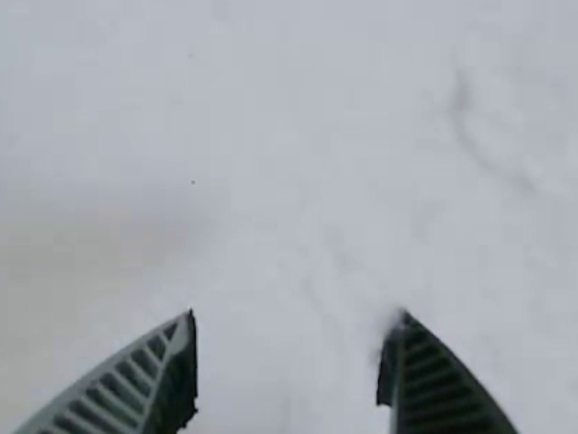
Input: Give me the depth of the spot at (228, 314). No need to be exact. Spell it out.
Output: Twenty-one centimetres.
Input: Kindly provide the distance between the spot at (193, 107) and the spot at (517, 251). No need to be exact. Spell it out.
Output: Eleven centimetres.
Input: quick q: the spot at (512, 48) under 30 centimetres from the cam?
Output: Yep.
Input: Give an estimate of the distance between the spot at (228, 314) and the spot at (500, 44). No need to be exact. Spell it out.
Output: Twelve centimetres.
